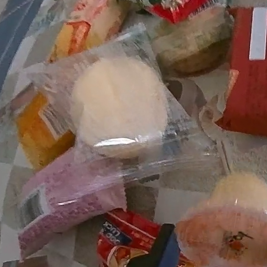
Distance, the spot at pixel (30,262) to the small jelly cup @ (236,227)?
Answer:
~20.6 cm
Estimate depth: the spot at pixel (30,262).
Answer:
~23.4 cm
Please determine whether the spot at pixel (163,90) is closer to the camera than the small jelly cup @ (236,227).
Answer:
No
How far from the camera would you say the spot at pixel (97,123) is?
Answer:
~14.8 cm
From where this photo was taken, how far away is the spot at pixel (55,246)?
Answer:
~21.7 cm
